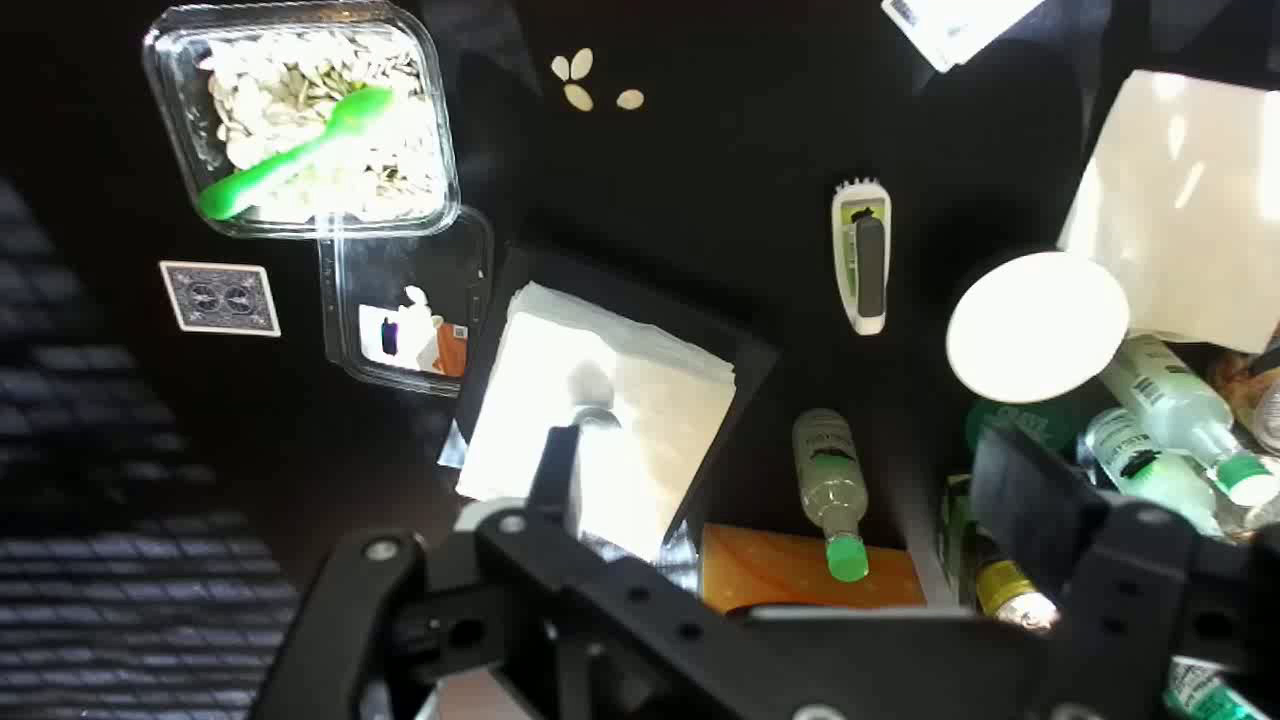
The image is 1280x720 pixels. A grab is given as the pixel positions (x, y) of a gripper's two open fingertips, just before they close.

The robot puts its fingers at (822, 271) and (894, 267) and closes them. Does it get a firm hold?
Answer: Yes

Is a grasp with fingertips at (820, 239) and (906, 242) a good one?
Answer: Yes

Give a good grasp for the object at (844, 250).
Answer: [[822, 262], [895, 260]]

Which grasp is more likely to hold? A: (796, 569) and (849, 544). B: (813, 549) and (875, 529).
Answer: B

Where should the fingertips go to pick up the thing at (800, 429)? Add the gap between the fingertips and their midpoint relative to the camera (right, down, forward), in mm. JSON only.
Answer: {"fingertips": [[808, 530], [873, 521]], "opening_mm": 48, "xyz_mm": [148, 123, 554]}

